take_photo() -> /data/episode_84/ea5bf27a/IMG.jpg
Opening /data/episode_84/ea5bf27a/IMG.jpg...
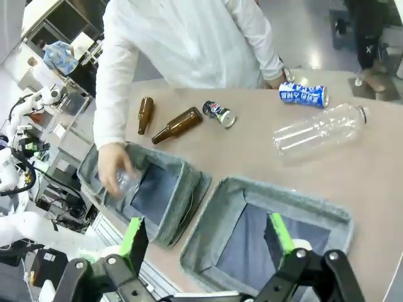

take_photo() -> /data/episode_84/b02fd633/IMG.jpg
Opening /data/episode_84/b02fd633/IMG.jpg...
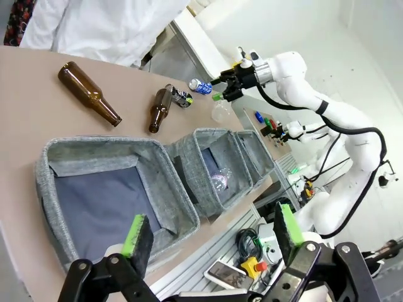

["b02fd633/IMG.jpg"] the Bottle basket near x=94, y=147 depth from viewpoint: 401 mm
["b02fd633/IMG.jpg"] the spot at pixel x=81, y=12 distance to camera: 460 mm
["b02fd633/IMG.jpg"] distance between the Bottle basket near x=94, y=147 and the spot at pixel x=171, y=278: 429 mm
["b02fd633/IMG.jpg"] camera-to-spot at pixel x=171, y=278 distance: 587 mm
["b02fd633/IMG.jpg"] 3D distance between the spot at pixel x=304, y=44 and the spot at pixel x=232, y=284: 3357 mm
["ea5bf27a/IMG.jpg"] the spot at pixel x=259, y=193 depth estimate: 482 mm
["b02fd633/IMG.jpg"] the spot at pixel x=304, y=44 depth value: 2886 mm
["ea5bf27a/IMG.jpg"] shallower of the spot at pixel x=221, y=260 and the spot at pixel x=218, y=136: The spot at pixel x=221, y=260
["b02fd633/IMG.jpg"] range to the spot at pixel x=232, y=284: 645 mm
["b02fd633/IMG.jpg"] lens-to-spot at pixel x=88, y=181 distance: 401 mm
